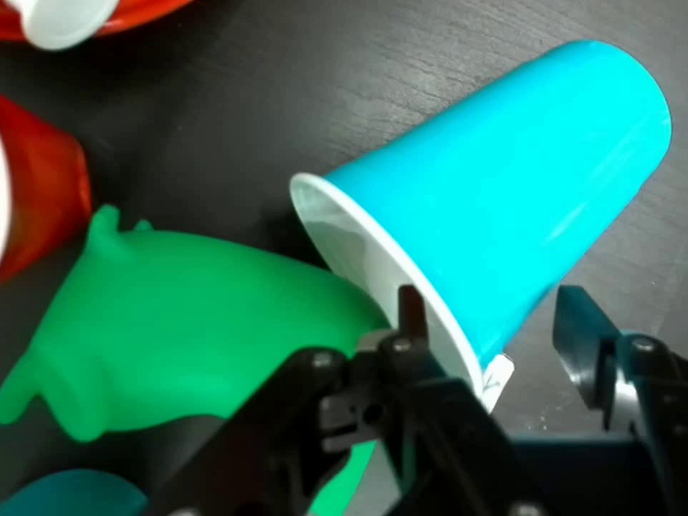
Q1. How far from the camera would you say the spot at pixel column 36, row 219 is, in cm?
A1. About 14.6 centimeters

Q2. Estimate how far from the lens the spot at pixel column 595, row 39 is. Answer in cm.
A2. About 23.2 centimeters

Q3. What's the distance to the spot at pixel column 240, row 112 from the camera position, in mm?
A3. About 221 millimeters

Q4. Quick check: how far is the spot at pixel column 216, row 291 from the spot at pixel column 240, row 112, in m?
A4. About 0.085 meters

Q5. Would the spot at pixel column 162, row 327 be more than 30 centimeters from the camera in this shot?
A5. No

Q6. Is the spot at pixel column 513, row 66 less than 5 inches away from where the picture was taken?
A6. No

